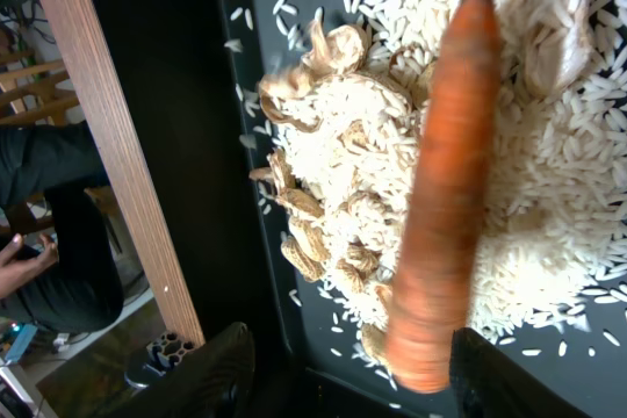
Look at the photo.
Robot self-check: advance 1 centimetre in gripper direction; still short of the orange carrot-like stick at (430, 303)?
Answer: yes
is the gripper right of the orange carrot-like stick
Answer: no
